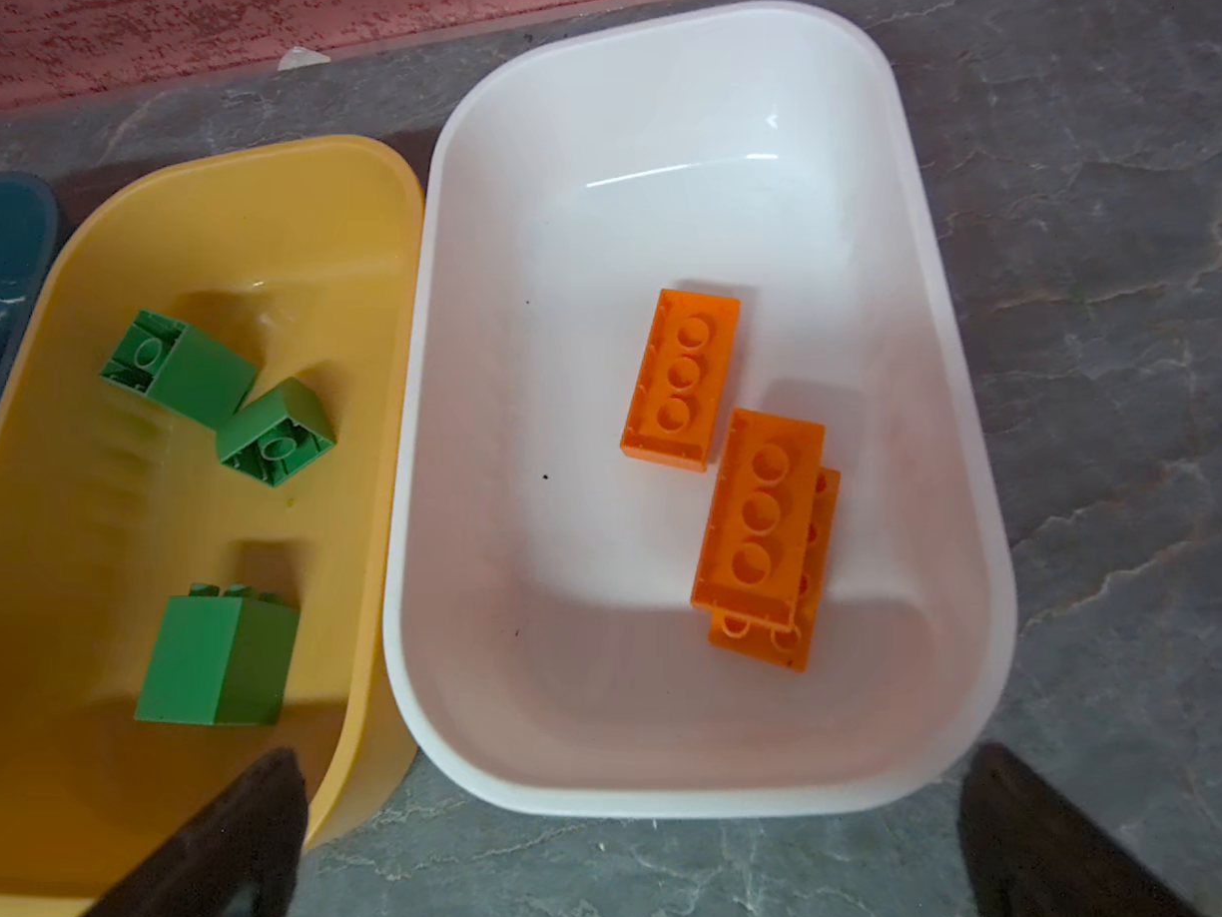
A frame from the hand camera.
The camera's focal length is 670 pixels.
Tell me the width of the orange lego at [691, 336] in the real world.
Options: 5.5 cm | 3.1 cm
3.1 cm

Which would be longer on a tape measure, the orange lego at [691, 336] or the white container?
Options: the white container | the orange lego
the white container

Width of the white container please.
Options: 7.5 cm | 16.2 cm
16.2 cm

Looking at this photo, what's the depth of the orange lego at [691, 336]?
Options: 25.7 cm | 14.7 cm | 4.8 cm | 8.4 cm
25.7 cm

